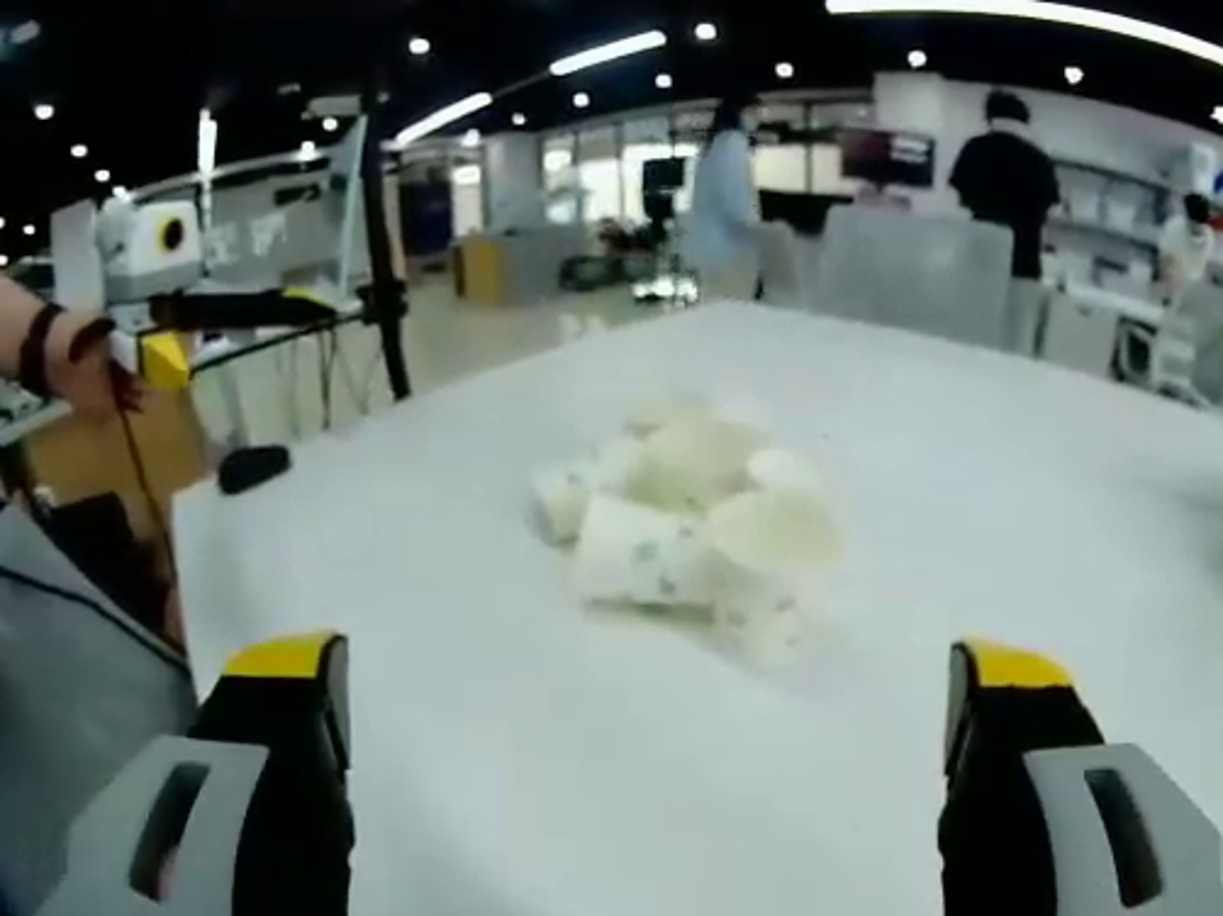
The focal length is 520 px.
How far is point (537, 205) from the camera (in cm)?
541.3
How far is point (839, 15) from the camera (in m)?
3.14
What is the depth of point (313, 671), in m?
0.08
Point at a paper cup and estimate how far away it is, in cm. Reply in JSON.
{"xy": [641, 554], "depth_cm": 29.2}
